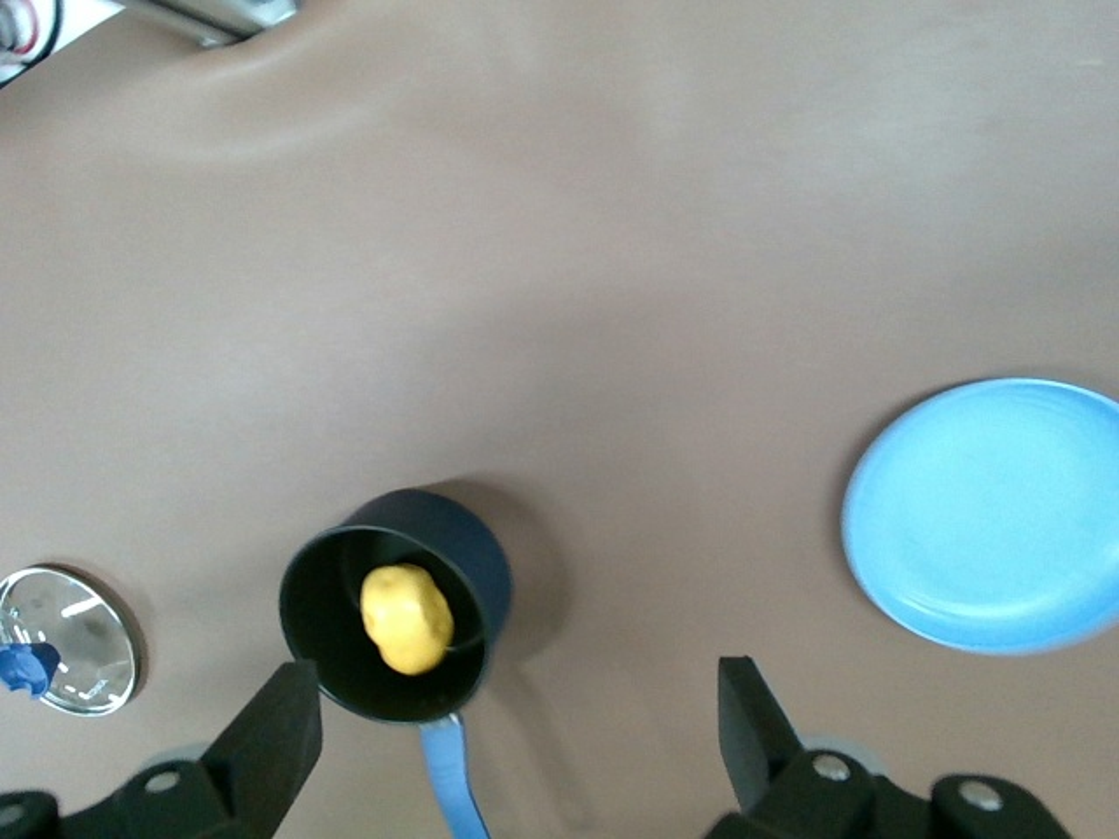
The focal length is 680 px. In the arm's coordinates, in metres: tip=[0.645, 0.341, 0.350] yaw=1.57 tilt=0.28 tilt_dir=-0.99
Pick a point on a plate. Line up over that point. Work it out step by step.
Plate: pixel (981, 506)
Spot straight below the gripper: (656, 377)
Offset right in the image ≈ 0.228 m
Offset up in the image ≈ -0.083 m
Image right, in the arm's axes = (cos(yaw), sin(yaw)) = (cos(1.57), sin(1.57)) = (0.001, 1.000)
Image up, in the arm's axes = (-sin(yaw), cos(yaw)) = (-1.000, 0.001)
Move = offset right × image right + offset up × image up = 0.228 × (0.001, 1.000) + (-0.083) × (-1.000, 0.001) = (0.083, 0.228) m
Target = tip + move = (0.645, 0.341) + (0.083, 0.228) = (0.728, 0.569) m
Distance to move = √(0.083² + 0.228²) = 0.243 m
Lined up already (within 0.02 m)? 0.243 ≥ 0.02, so no
